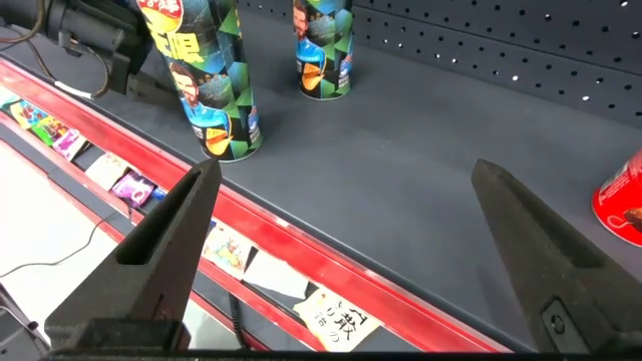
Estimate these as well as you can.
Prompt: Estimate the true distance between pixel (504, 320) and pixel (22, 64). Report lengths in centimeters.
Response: About 66.3 centimeters.

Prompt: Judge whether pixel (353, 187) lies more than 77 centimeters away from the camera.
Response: no

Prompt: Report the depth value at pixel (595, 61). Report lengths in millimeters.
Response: Depth: 340 millimeters.

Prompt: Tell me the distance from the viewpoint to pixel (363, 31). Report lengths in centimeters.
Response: Estimated at 45.8 centimeters.

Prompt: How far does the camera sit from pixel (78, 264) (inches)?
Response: Roughly 48.4 inches from the viewpoint.

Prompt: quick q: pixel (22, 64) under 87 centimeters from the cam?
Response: yes

